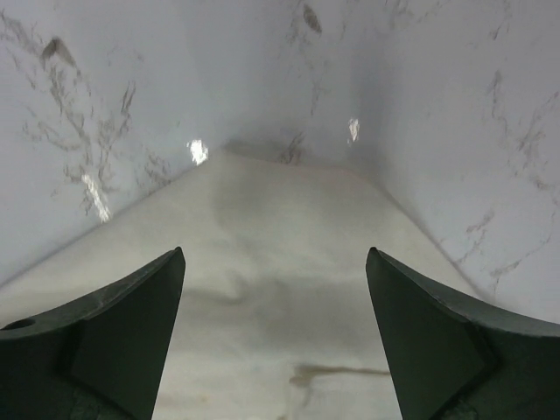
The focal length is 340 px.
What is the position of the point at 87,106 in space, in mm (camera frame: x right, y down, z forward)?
(-104, -57, 185)

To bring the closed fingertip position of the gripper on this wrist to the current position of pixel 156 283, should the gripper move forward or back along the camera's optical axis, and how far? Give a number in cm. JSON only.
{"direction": "back", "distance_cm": 3.3}

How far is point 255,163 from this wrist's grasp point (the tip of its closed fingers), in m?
0.061

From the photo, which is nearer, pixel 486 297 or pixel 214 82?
pixel 214 82

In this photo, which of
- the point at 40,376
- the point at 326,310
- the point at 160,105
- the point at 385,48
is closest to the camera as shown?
the point at 40,376

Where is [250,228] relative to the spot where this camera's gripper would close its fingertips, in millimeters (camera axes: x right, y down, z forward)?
(-14, -10, 52)

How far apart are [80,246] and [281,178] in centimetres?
13.9

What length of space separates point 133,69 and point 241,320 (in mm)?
158

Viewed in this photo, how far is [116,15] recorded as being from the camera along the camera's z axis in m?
0.167

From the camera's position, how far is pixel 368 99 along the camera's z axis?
16.9 centimetres

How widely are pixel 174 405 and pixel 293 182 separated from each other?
0.518 ft

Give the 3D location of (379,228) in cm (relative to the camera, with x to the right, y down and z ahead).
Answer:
(5.7, 1.0, 19.2)

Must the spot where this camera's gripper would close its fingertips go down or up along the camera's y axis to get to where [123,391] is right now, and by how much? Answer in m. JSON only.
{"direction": "down", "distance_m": 0.029}

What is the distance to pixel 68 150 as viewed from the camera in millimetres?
196

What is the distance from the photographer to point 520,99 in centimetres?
16.1

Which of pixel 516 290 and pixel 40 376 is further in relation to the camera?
pixel 516 290

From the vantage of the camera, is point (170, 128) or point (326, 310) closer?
point (170, 128)

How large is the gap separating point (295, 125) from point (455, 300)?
118mm

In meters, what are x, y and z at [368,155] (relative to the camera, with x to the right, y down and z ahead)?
(0.047, -0.029, 0.179)

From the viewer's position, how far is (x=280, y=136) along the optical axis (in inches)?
7.08

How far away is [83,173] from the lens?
7.87 inches

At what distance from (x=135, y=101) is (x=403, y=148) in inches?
5.65

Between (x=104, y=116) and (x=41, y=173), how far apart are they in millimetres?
57

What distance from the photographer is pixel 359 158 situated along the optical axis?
0.589ft

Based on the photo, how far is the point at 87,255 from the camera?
22.0cm

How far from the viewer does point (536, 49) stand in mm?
154

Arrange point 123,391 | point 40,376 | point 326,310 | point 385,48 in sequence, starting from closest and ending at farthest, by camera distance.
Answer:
point 40,376
point 123,391
point 385,48
point 326,310
